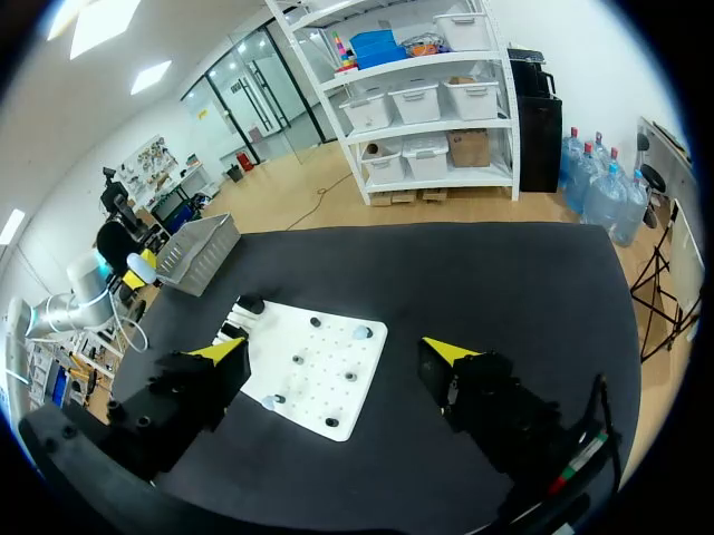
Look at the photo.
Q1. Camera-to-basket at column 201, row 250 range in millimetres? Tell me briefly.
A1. Estimated at 502 millimeters.

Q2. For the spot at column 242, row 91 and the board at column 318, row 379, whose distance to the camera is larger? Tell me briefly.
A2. It would be the spot at column 242, row 91.

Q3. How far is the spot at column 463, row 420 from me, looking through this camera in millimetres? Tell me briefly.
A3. Roughly 59 millimeters from the viewpoint.

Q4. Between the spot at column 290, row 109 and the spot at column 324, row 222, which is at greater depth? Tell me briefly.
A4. I think the spot at column 290, row 109.

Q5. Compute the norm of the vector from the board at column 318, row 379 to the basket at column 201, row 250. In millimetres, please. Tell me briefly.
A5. About 429 millimeters, straight-line.

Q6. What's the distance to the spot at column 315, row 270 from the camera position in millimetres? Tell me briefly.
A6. That's 415 millimeters.

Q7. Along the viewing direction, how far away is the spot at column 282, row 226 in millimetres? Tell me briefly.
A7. About 2104 millimeters.

